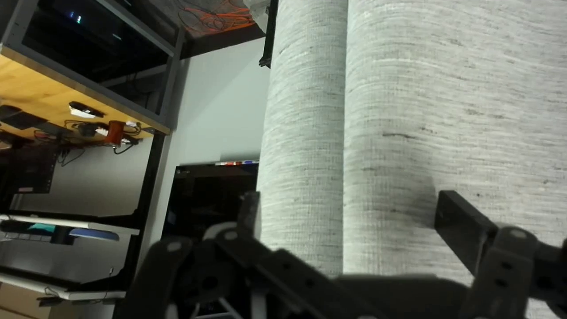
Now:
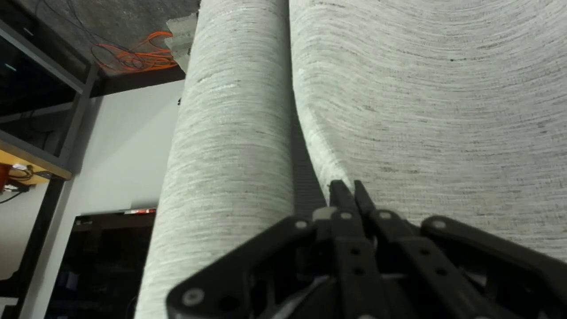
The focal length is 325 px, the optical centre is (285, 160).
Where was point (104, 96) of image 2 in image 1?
[192, 58]
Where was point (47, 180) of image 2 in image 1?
[151, 134]
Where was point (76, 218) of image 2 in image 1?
[176, 167]
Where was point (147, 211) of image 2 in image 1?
[234, 163]
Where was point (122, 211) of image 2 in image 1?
[213, 162]
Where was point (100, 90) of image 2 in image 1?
[187, 52]
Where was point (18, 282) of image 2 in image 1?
[138, 217]
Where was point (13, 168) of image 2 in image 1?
[126, 124]
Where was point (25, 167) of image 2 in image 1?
[135, 124]
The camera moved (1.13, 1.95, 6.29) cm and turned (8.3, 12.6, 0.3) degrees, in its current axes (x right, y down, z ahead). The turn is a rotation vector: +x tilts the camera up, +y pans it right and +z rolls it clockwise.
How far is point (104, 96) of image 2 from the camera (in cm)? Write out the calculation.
In image 1: (192, 58)
Lens distortion: small
Without the rotation = (192, 58) rotated by (-8.3, -12.6, -0.3) degrees = (113, 102)
Shift in x = 113 − 104 = 9 px, too small to triangulate
Estimated depth ≈ 198.0 cm
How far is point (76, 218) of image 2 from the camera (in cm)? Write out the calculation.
In image 1: (176, 167)
Lens distortion: small
Without the rotation = (176, 167) rotated by (-8.3, -12.6, -0.3) degrees = (86, 219)
Shift in x = 86 − 76 = 10 px
Pixels from centre = 86 − 285 = -199 px
Depth = (focal length × move right − pixels from centre × move ahead) / shift = (325 × 1.13 − (-199) × 6.29) / 10 = (367.25 − (-1251.71)) / 10 = 1618.96 / 10 = 161.9 cm
